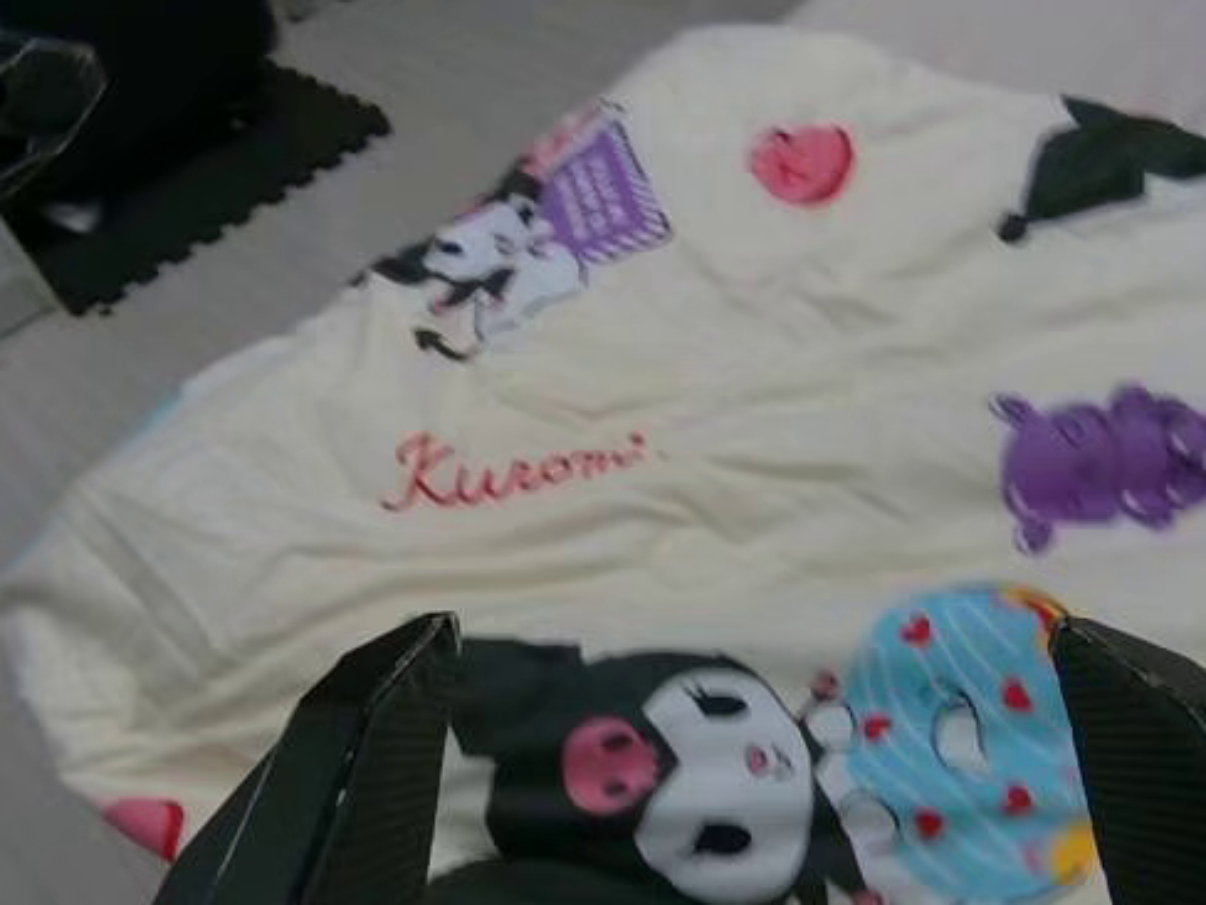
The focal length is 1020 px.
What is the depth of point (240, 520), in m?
0.523
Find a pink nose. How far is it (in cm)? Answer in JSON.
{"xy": [609, 762], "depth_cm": 41.6}
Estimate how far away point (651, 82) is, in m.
0.723
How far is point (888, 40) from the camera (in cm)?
73.7
